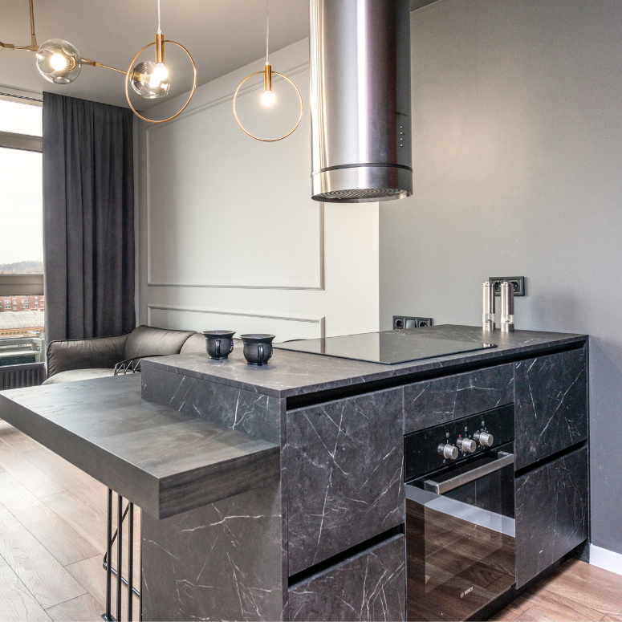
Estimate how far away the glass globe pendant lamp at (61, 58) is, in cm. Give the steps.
Edge pixels: (36, 61), (81, 61)
Real span ≈ 16.9 cm
Span in the image = 81 - 36 = 45 px
Focal length ≈ 530 px
Distance = focal length × real span / span in the image = 530 × 16.9 / 45 = 199.0 cm
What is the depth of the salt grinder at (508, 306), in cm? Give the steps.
Edge pixels: (507, 281), (507, 331)
Real span ≈ 20.3 cm
Span in the image = 331 - 281 = 50 px
Distance = focal length × real span / span in the image = 530 × 20.3 / 50 = 215.2 cm
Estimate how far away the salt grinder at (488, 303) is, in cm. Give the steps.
Edge pixels: (488, 281), (488, 330)
Real span ≈ 20.3 cm
Span in the image = 330 - 281 = 49 px
Distance = focal length × real span / span in the image = 530 × 20.3 / 49 = 219.6 cm
